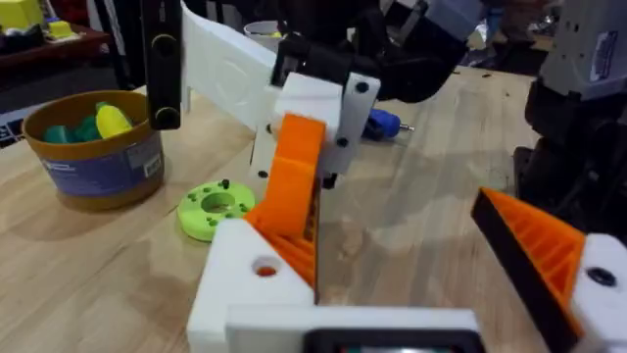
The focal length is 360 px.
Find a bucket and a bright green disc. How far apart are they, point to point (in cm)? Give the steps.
Bucket: at (105, 172), depth ≈ 38.4 cm
Bright green disc: at (220, 200), depth ≈ 42.7 cm
Difference in the image plane ≈ 11.9 cm
Depth difference = 42.7 − 38.4 = 4.3 cm
Distance = √(difference in the image plane² + depth difference²) = √(11.9² + 4.3²) = 12.7 cm
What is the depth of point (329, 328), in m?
0.11
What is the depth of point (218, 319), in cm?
13.1
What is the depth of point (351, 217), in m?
0.43
